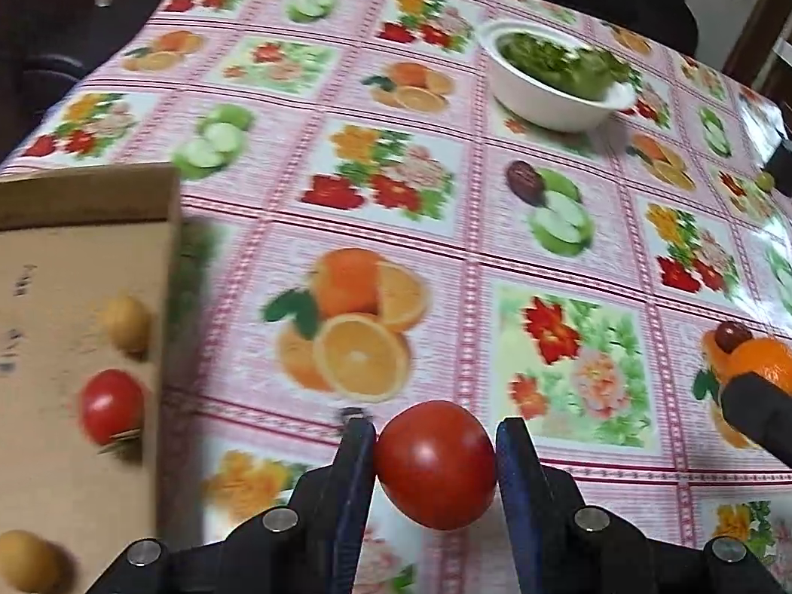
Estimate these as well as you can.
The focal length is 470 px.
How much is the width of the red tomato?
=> 31mm
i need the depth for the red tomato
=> 110mm
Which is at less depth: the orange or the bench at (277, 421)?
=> the orange
